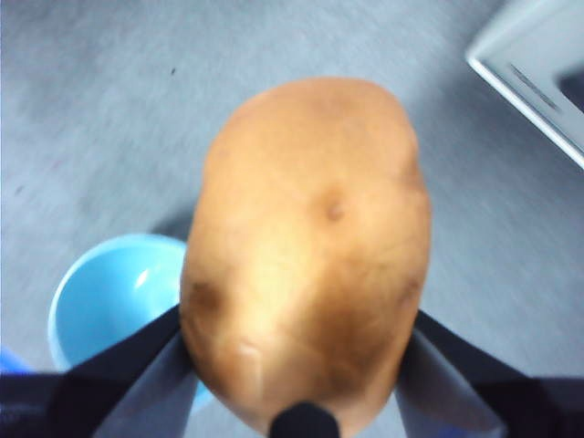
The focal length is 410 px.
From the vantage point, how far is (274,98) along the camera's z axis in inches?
3.48

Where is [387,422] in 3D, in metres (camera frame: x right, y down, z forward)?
(0.069, 0.160, 0.322)

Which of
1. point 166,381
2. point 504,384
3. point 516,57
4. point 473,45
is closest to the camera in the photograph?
point 504,384

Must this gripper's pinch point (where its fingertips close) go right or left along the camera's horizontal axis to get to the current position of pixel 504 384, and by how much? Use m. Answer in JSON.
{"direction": "right", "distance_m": 0.035}

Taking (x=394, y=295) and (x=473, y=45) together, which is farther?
(x=473, y=45)

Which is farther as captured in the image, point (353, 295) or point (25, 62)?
point (25, 62)

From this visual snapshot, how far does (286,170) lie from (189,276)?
32mm

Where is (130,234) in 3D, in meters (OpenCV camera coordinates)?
(-0.126, 0.013, 0.310)

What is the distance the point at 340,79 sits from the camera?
92 mm

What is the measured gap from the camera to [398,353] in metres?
0.089

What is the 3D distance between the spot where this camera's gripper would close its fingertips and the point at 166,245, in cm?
15.3

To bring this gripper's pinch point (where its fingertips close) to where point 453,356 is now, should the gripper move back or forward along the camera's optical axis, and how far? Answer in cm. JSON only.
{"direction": "back", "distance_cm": 4.5}

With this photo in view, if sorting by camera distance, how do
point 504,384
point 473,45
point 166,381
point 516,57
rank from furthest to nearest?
point 473,45 → point 516,57 → point 166,381 → point 504,384

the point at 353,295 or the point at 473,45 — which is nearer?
the point at 353,295

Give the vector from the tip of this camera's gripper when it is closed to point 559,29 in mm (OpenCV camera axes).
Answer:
(121, -113, 57)

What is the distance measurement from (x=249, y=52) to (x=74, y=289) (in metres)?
0.199

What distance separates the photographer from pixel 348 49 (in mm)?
292

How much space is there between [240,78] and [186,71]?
3.9cm

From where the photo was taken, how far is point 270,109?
86 millimetres

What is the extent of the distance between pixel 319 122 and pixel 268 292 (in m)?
0.035

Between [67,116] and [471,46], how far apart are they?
0.963ft

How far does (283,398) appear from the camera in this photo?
0.077 metres

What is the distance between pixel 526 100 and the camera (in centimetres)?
26.4

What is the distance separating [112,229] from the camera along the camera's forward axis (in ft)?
1.016

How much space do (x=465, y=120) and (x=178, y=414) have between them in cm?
27.1

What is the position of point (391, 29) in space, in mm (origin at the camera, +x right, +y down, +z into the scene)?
(64, -132, 290)

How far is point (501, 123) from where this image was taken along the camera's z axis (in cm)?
29.5
